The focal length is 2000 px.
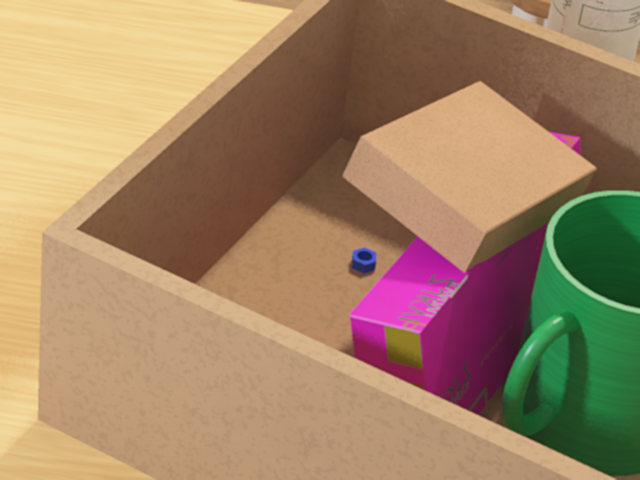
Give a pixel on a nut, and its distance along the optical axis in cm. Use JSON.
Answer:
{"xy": [365, 256], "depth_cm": 109.4}

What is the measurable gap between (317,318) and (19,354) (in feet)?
0.52

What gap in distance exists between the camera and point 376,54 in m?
1.13

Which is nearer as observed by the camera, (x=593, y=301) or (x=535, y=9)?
(x=593, y=301)

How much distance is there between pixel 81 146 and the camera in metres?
1.15

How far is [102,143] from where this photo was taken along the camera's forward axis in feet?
3.79

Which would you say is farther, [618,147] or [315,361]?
[618,147]

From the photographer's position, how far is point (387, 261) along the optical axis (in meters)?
1.10

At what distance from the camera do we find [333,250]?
110.0cm

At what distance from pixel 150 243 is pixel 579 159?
0.732ft

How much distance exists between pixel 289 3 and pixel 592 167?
194.0 centimetres

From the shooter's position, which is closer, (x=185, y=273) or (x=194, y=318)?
(x=194, y=318)

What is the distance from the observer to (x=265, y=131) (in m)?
1.07

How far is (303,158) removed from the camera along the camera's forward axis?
44.79 inches

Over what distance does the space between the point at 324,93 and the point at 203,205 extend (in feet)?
0.42

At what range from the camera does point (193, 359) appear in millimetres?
900

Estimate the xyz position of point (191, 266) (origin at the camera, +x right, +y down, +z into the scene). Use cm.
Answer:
(-6.7, 1.4, 105.2)

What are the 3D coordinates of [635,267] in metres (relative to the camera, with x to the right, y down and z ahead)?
(0.160, 0.014, 1.017)
